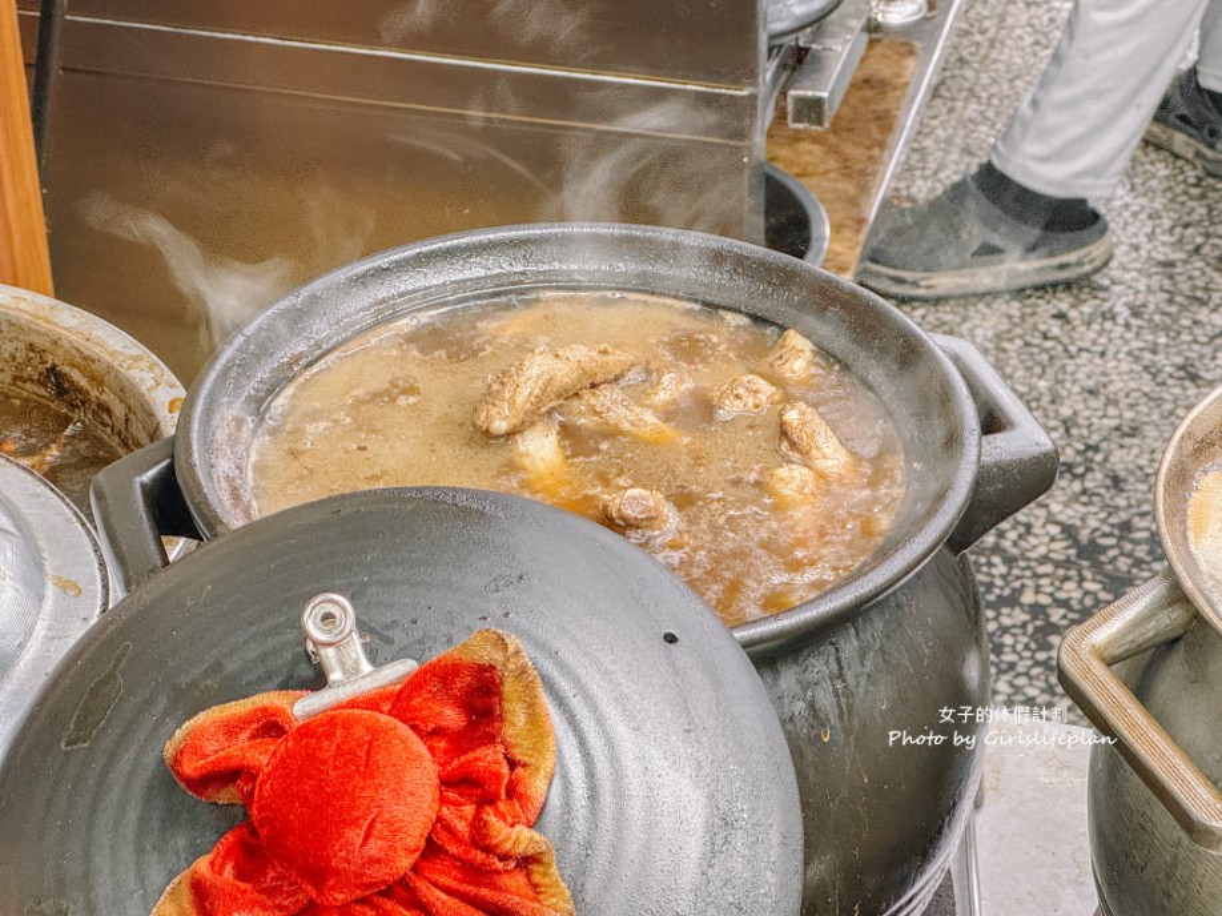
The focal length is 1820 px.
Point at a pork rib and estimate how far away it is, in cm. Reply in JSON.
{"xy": [545, 384], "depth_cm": 104.3}
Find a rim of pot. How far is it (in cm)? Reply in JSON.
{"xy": [620, 270], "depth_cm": 113.4}
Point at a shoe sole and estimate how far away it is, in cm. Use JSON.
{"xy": [987, 276], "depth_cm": 191.6}
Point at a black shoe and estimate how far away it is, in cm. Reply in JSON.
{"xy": [975, 249], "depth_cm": 193.6}
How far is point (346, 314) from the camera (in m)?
1.101
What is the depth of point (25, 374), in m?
1.260
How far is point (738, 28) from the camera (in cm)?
129.5
